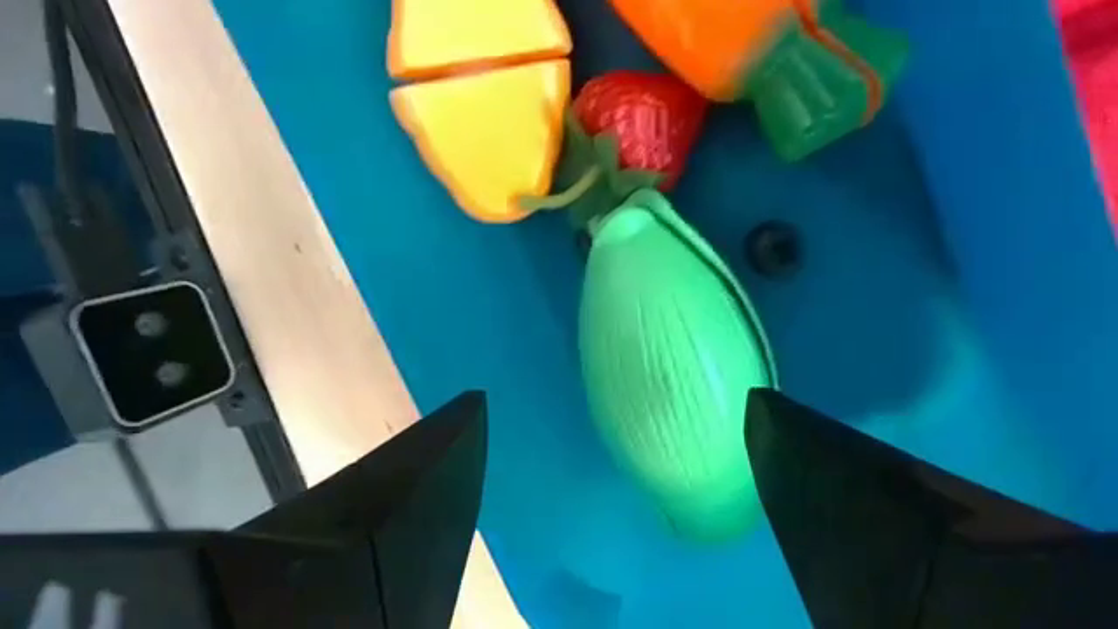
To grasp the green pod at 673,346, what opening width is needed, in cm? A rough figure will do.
Looks like 5 cm.
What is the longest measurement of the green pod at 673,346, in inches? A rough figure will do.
Approximately 3 in.
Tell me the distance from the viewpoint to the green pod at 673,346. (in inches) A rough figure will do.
5 in.
